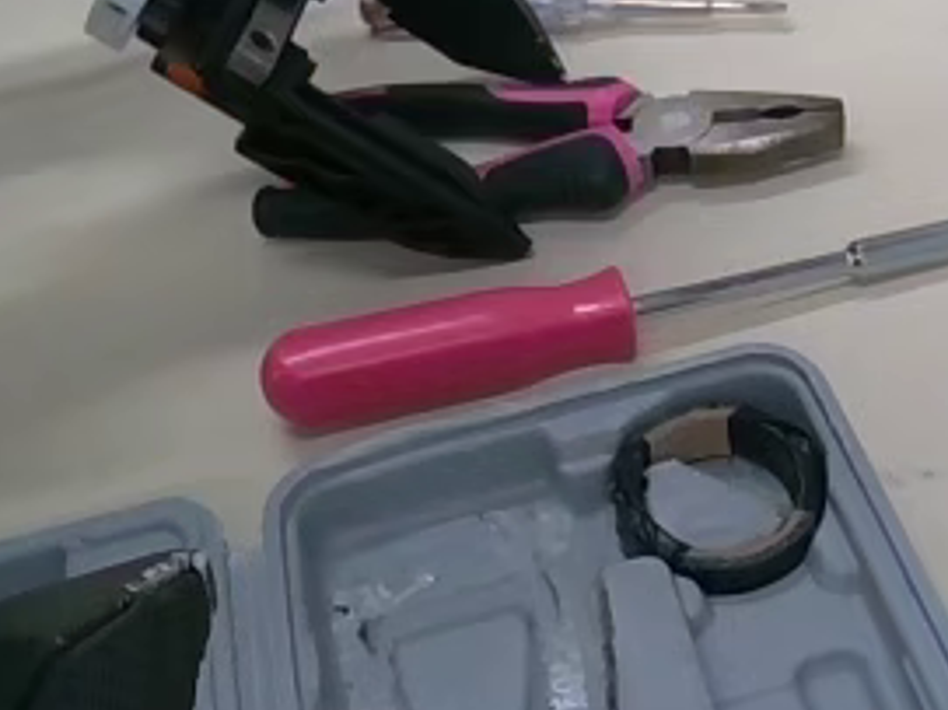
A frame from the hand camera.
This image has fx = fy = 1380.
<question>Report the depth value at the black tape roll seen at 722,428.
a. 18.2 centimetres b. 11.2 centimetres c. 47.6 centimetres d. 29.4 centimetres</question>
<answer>d</answer>
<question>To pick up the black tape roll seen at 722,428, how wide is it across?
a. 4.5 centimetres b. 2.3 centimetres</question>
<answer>a</answer>
